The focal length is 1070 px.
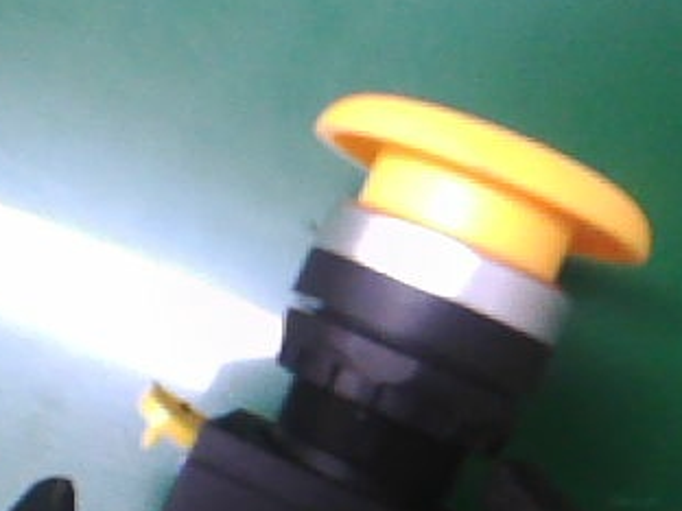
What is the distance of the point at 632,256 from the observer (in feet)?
0.394

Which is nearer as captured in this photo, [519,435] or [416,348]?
[416,348]

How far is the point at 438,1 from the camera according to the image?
172 mm

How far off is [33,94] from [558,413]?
96 millimetres

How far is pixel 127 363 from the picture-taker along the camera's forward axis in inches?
6.54

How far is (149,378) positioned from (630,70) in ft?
0.291

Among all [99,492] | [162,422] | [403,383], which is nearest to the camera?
[403,383]

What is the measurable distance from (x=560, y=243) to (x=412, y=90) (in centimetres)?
6.1

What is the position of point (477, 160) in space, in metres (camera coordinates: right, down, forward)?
(0.014, -0.010, 0.109)

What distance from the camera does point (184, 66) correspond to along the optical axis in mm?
171

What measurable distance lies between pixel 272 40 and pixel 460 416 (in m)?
0.085

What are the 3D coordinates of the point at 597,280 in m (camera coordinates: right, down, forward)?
(0.039, 0.004, 0.168)

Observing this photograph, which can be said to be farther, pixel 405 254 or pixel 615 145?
pixel 615 145

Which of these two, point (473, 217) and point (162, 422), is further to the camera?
point (162, 422)

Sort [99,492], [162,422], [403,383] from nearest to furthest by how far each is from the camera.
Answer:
[403,383] → [162,422] → [99,492]

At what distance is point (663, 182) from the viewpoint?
16.9 cm

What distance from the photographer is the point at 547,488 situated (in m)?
0.109

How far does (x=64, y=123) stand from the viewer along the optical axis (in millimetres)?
170

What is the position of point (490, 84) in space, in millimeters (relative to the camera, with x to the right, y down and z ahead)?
(23, -27, 171)

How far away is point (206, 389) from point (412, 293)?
2.66 inches

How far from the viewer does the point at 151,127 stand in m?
0.170

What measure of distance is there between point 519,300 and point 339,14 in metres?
0.079

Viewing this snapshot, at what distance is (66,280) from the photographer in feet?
0.549
